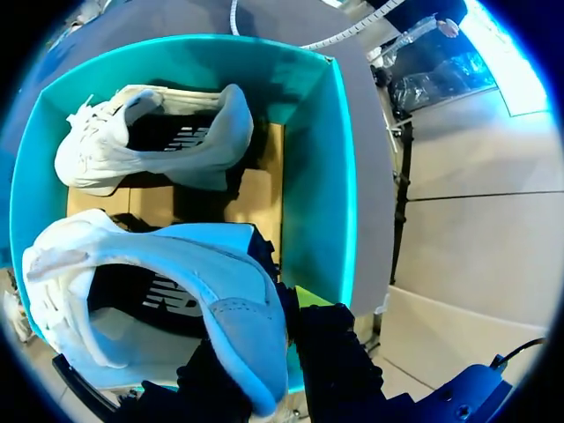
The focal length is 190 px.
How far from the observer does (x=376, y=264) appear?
307mm

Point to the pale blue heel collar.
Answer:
(243, 325)

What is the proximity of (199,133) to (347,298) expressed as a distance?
0.689 feet

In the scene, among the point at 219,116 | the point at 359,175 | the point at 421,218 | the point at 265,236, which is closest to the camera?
the point at 219,116

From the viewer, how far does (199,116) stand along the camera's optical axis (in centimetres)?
17.2

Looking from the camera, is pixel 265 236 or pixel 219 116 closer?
pixel 219 116

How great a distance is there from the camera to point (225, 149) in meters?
0.14

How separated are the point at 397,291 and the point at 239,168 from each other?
1368 millimetres

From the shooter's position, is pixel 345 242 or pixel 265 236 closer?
pixel 345 242

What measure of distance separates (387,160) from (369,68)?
0.28 metres

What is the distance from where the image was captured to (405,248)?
1173 mm

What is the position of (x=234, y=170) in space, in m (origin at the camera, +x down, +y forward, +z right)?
(-0.058, 0.229, -0.059)

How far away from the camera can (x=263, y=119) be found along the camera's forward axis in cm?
23.6

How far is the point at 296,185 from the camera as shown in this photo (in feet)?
0.68

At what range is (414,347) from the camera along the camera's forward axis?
2.643ft

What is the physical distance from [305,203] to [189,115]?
0.526ft

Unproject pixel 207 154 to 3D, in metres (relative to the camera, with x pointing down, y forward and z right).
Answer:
(-0.049, 0.137, -0.059)

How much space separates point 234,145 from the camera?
0.14m
